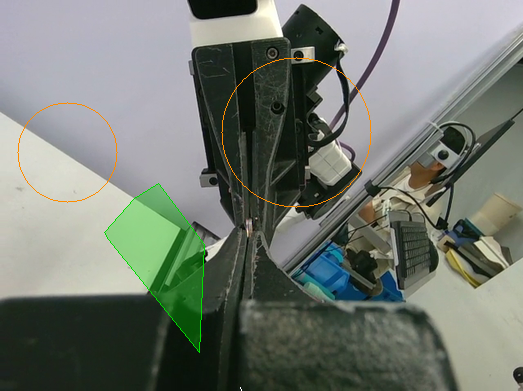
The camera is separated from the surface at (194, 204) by 88cm.
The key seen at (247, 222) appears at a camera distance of 16cm.
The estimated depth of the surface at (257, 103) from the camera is 18cm.
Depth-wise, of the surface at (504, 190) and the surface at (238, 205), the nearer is the surface at (238, 205).
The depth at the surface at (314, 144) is 34cm.
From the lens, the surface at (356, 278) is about 149cm away.
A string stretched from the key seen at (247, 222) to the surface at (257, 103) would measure 7cm.
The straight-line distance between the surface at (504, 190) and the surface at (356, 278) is 203cm.
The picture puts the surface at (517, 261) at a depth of 221cm.
